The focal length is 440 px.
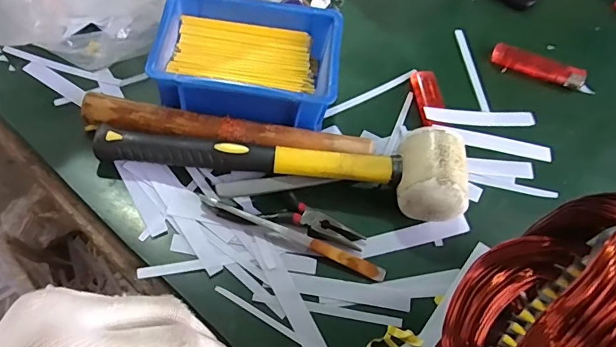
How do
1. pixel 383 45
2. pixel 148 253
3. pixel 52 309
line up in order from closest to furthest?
pixel 52 309 < pixel 148 253 < pixel 383 45

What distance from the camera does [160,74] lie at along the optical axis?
335mm

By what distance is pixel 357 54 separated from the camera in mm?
442

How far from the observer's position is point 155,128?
348 millimetres

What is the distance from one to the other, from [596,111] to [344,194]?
0.856ft

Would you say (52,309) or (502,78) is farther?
(502,78)

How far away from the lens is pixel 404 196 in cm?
33.9

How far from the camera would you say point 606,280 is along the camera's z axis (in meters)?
0.15

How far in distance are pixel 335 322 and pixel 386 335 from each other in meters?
0.04

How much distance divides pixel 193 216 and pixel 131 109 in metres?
0.10

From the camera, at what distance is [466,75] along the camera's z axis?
0.45 m

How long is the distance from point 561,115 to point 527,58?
6.4 centimetres

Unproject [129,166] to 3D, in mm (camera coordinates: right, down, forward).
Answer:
(-145, -6, 345)

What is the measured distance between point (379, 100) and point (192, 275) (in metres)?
0.23

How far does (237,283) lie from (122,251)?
0.09 metres

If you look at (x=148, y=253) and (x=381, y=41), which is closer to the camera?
(x=148, y=253)

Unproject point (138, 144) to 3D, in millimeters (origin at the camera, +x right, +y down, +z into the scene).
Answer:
(-132, -23, 334)

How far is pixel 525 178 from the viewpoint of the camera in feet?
1.31

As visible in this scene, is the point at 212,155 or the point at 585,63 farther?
the point at 585,63

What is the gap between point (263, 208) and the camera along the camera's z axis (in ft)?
1.14

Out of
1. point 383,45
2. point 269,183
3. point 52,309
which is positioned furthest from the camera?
point 383,45

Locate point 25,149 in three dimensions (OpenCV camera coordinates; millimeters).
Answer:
(-235, -20, 347)

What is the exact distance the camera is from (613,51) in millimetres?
495
